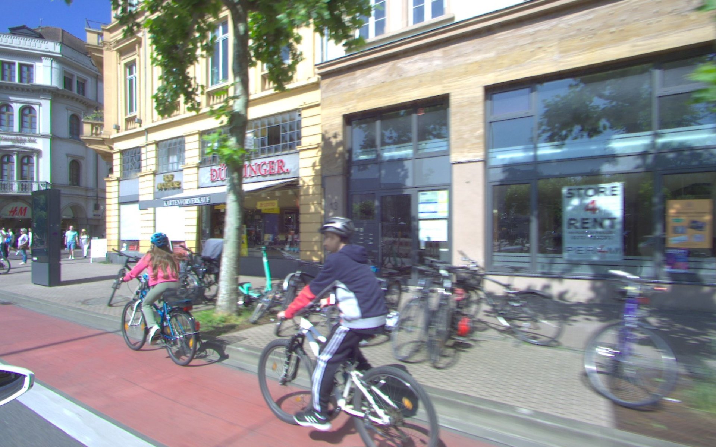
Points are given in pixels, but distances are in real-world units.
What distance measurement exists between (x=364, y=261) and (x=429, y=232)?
7005 millimetres

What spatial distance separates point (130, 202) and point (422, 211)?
14.3 metres

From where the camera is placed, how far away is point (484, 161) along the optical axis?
8.34m

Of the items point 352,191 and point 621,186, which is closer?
point 621,186

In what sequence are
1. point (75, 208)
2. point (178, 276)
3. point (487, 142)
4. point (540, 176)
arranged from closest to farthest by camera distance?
point (178, 276) → point (540, 176) → point (487, 142) → point (75, 208)

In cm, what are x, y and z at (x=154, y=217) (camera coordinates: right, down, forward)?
(-856, -52, 1535)

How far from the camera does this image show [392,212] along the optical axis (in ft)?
46.6

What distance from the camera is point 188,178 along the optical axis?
14.2 metres

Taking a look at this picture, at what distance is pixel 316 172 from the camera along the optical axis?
35.8ft

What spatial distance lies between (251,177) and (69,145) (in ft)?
96.7

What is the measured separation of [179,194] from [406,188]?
27.2ft

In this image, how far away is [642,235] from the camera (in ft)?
43.9

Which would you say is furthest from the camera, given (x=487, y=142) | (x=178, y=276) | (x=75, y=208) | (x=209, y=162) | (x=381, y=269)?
(x=75, y=208)

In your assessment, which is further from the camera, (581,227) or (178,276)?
(581,227)

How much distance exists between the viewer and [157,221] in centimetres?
1547

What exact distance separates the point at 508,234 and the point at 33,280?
1723cm

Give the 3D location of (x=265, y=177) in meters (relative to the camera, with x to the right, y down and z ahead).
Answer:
(-3.07, -1.68, 12.11)

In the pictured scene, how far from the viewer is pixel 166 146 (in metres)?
15.8

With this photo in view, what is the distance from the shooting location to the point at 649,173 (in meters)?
6.96

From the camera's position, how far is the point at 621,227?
281 inches

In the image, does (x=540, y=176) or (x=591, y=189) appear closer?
(x=591, y=189)

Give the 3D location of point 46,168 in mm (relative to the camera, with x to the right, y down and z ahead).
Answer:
(-25929, -4925, 30426)

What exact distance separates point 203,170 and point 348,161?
650 cm
